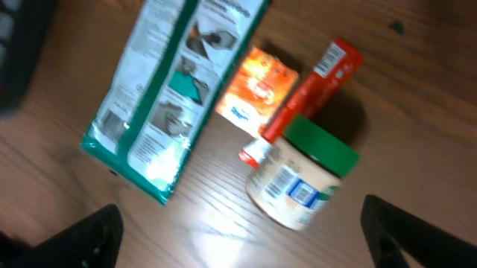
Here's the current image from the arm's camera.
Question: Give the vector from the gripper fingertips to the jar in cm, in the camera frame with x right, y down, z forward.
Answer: (4.5, 0.5, 9.4)

